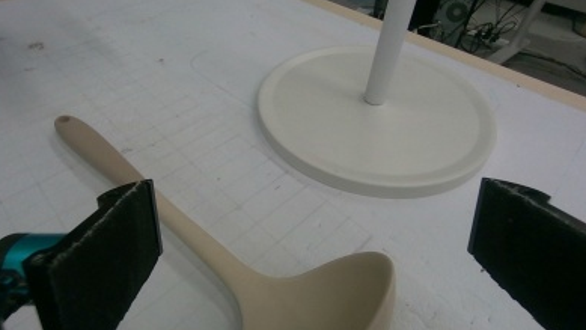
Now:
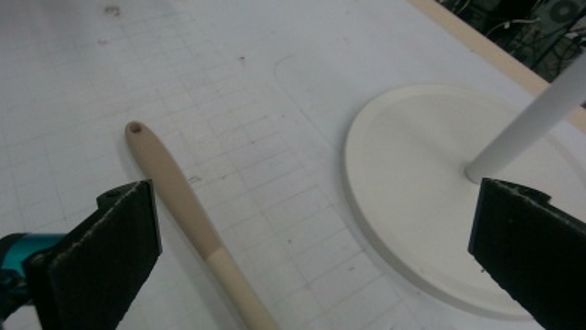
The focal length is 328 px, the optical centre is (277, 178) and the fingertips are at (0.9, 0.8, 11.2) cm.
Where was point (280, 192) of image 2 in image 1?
[206, 145]
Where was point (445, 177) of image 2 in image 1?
[348, 105]
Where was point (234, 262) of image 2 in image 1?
[170, 203]
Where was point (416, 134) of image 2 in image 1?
[319, 82]
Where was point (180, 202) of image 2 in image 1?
[114, 168]
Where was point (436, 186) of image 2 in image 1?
[341, 113]
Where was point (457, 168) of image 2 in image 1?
[357, 98]
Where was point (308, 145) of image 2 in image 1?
[227, 109]
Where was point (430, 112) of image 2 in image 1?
[328, 66]
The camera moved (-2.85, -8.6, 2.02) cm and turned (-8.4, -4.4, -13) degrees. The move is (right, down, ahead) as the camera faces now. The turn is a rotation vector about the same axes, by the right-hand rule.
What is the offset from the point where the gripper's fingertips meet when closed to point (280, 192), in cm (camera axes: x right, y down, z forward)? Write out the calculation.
Match in image 1: (206, 145)
Lens distortion: small
Corrected for the turn = (206, 145) rotated by (8.4, 4.4, 13) degrees = (245, 84)
Disparity in y = 84 - 192 = -108 px
Pixels from centre = 84 - 178 = -94 px
Depth = (focal length · move down - pixels from centre · move ahead) / disparity = (328 · (-8.6) - (-94) · 2.02) / (-108) = (-2820.8 - (-189.88)) / (-108) = -2630.92 / (-108) = 24.4 cm
Right of the camera = (x - centre x) · depth / focal length = (280 - 277) · 24.4 / 328 = 0.2 cm
Down from the camera = (y - centre y) · depth / focal length = (192 - 178) · 24.4 / 328 = 1.0 cm
From the fingertips = (right, down, depth) - fingertips = (0.2, 1.0, 24.4) - (0.9, 0.8, 11.2) = (-0.7, 0.2, 13.2) cm
Between the fingers? no
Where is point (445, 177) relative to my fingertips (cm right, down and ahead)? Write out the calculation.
Match in image 1: (348, 105)
Lens distortion: small
Corrected for the turn = (348, 105) rotated by (8.4, 4.4, 13) degrees = (400, 73)
Disparity in y = 73 - 177 = -104 px
Pixels from centre = 73 - 178 = -105 px
Depth = (focal length · move down - pixels from centre · move ahead) / disparity = (328 · (-8.6) - (-105) · 2.02) / (-104) = (-2820.8 - (-212.1)) / (-104) = -2608.7 / (-104) = 25.1 cm
Right of the camera = (x - centre x) · depth / focal length = (445 - 277) · 25.1 / 328 = 12.9 cm
Down from the camera = (y - centre y) · depth / focal length = (177 - 178) · 25.1 / 328 = -0.1 cm
From the fingertips = (right, down, depth) - fingertips = (12.9, -0.1, 25.1) - (0.9, 0.8, 11.2) = (12.0, -0.9, 13.9) cm
Between the fingers? no
